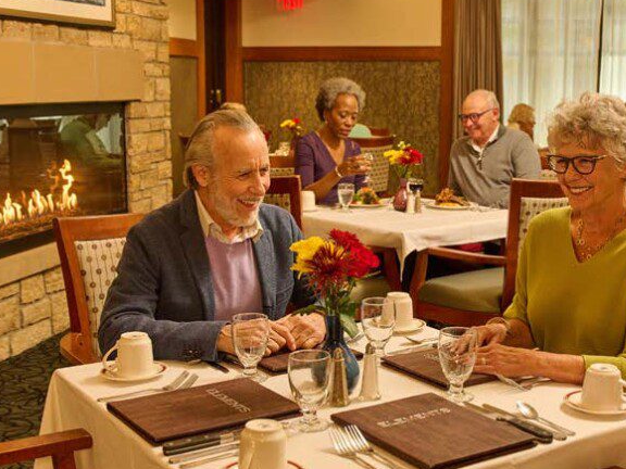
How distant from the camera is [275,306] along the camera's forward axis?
2.46 m

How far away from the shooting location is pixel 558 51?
32.1 feet

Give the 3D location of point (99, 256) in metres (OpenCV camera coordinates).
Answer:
(-0.63, 0.07, 2.67)

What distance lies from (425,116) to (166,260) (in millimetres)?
7656

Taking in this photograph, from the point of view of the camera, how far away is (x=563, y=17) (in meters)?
9.74

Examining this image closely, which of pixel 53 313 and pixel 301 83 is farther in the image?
pixel 301 83

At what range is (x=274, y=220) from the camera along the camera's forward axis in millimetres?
2501

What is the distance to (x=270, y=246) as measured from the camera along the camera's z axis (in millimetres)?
2465

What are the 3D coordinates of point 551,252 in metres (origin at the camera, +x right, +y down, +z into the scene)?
(0.61, 0.05, 2.26)

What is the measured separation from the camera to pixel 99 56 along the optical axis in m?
5.26

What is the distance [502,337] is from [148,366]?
0.86m

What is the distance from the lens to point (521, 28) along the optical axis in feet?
32.2

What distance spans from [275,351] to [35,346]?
3086 millimetres

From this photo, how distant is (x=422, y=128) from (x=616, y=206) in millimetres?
7650

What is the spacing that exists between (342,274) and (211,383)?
0.40 meters

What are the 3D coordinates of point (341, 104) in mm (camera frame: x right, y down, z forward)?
(164, -734, 5085)

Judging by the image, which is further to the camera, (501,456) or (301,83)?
(301,83)

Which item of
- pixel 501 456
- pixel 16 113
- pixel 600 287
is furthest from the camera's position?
pixel 16 113

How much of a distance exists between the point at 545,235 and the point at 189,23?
259 inches

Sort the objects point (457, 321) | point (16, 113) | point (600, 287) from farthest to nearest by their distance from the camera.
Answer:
1. point (16, 113)
2. point (457, 321)
3. point (600, 287)

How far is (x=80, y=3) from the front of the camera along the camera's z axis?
5.14m

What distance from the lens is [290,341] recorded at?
2.10m

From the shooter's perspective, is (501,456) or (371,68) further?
(371,68)
